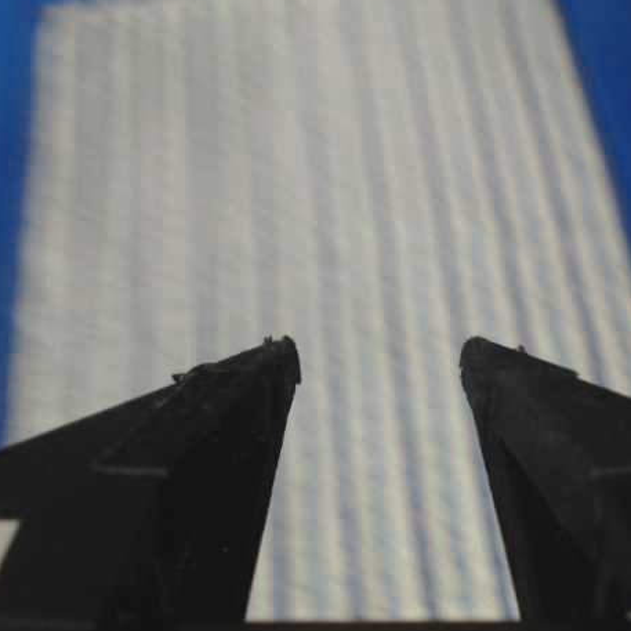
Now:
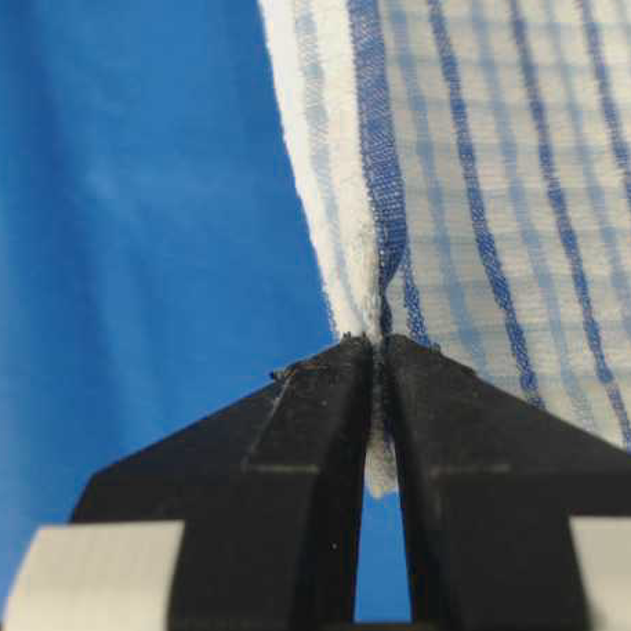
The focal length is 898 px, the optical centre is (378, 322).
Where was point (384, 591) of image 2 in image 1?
out of view
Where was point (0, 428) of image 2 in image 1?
out of view
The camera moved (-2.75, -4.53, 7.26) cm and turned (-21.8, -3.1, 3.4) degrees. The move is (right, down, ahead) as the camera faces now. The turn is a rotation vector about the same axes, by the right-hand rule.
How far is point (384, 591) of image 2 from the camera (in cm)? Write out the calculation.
Same point in image 1: out of view, so can't triangulate
Estimated depth ~ 27.0 cm
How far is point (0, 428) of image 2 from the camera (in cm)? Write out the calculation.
Same point in image 1: out of view, so can't triangulate
Estimated depth ~ 28.5 cm
